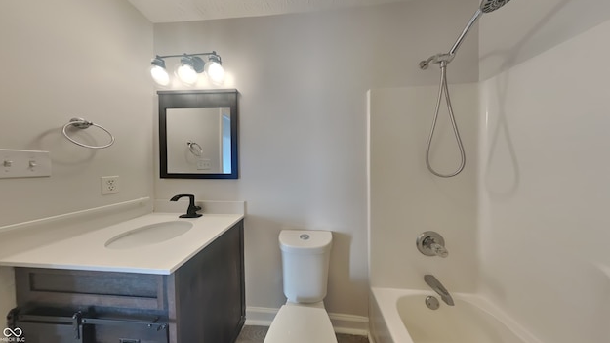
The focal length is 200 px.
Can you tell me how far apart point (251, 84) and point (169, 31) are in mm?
757

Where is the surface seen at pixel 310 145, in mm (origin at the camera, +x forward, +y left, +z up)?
(1480, -44, 192)

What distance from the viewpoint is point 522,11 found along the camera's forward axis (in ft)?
3.46

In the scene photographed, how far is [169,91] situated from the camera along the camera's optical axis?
5.00ft

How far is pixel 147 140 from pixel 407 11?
204 centimetres

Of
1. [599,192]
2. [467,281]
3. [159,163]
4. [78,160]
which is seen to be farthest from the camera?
[159,163]

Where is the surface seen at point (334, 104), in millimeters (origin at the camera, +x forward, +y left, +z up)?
(1453, -210, 480)

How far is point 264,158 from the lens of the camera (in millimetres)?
1512

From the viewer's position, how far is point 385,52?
141 centimetres

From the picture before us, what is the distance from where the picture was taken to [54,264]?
0.78 m

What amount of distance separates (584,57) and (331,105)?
111 centimetres

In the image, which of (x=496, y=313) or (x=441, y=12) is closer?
(x=496, y=313)

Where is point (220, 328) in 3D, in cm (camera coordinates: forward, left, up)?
(117, 48, -89)

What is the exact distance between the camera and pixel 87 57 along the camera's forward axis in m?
1.12

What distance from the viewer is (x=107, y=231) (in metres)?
1.16

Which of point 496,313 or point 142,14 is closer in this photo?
point 496,313

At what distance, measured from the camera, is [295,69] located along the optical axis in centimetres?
147

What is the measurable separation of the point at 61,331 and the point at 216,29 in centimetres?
183

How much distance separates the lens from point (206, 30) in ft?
5.01

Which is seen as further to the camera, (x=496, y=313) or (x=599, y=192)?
(x=496, y=313)

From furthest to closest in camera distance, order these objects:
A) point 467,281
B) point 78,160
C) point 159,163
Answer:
point 159,163 → point 467,281 → point 78,160

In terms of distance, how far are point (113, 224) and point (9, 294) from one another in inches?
18.8

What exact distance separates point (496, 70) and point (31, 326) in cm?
254
